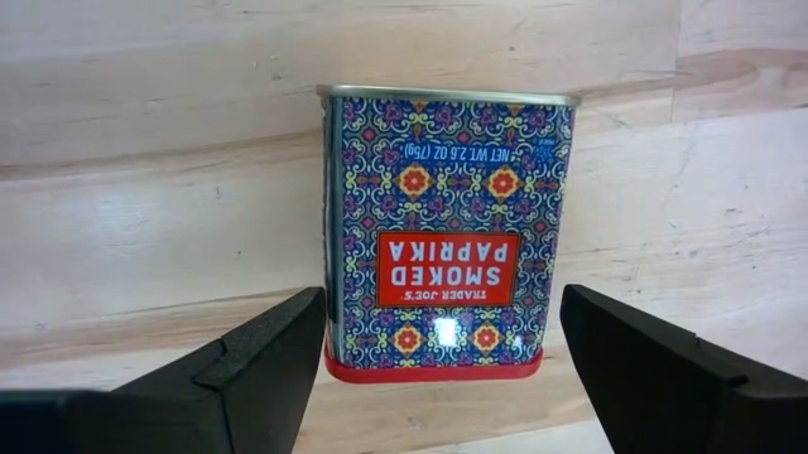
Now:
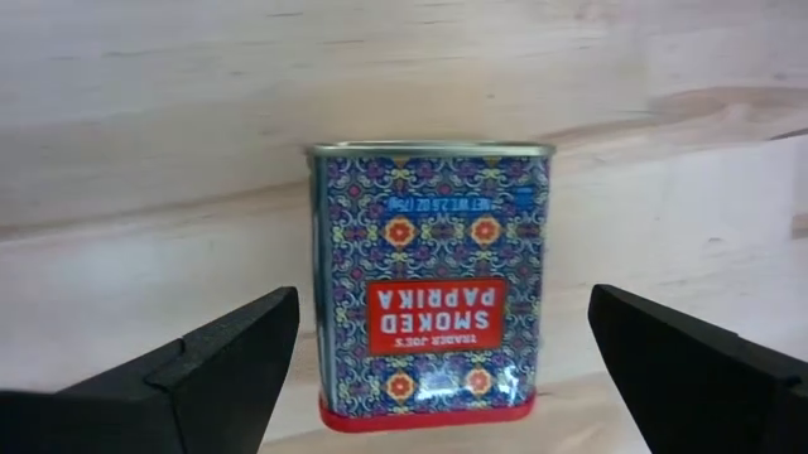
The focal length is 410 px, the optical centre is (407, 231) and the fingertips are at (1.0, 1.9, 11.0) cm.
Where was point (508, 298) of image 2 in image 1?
[521, 255]
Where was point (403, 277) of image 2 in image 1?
[416, 228]
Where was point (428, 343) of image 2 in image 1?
[438, 297]
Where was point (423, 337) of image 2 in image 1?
[433, 291]
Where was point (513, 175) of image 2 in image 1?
[535, 125]
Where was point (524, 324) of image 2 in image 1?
[536, 282]
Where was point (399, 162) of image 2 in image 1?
[418, 105]
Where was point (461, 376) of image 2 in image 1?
[469, 332]
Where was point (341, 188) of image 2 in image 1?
[356, 131]
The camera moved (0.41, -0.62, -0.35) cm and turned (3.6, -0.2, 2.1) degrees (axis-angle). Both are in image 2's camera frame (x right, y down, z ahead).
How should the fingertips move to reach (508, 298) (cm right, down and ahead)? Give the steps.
Match in image 1: (521, 255)
Lens distortion: small
Without the rotation = (521, 255) rotated by (-3.6, 0.2, -2.1) degrees = (524, 277)
Parallax in y = 277 - 298 = -21 px
Pixels from centre = 277 - 231 = 46 px
Depth = (focal length · move down - pixels from centre · move ahead) / parallax = (410 · (-0.62) - 46 · (-0.35)) / (-21) = (-254.2 - (-16.1)) / (-21) = -238.1 / (-21) = 11.3 cm
Right of the camera = (x - centre x) · depth / focal length = (508 - 407) · 11.3 / 410 = 2.8 cm
Down from the camera = (y - centre y) · depth / focal length = (298 - 231) · 11.3 / 410 = 1.8 cm
Offset = (right, down, depth) - fingertips = (2.8, 1.8, 11.3) - (1.0, 1.9, 11.0) = (1.8, -0.1, 0.3) cm
Between the fingers? yes
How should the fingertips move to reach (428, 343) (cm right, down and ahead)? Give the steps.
Match in image 1: (438, 297)
Lens distortion: small
Without the rotation = (438, 297) rotated by (-3.6, 0.2, -2.1) degrees = (443, 323)
Parallax in y = 323 - 343 = -20 px
Pixels from centre = 323 - 231 = 92 px
Depth = (focal length · move down - pixels from centre · move ahead) / parallax = (410 · (-0.62) - 92 · (-0.35)) / (-20) = (-254.2 - (-32.2)) / (-20) = -222 / (-20) = 11.1 cm
Right of the camera = (x - centre x) · depth / focal length = (428 - 407) · 11.1 / 410 = 0.6 cm
Down from the camera = (y - centre y) · depth / focal length = (343 - 231) · 11.1 / 410 = 3.0 cm
Offset = (right, down, depth) - fingertips = (0.6, 3.0, 11.1) - (1.0, 1.9, 11.0) = (-0.4, 1.1, 0.1) cm
Between the fingers? maybe
